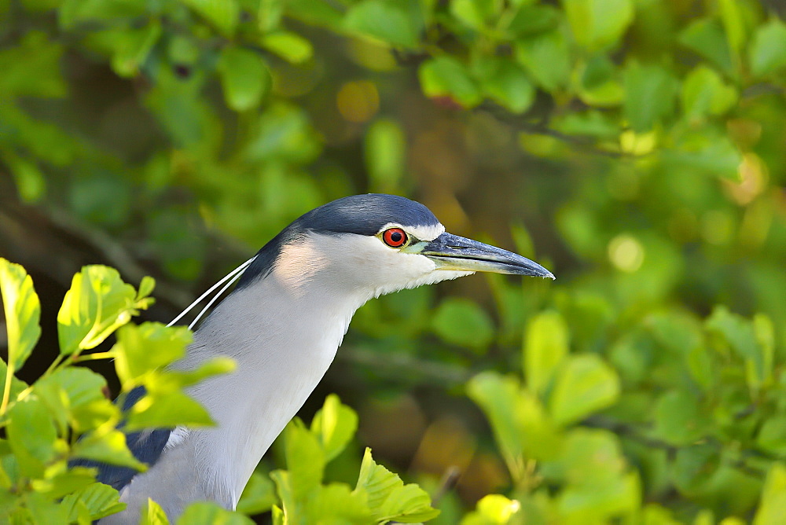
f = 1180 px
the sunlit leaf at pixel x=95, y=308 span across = 1.2in
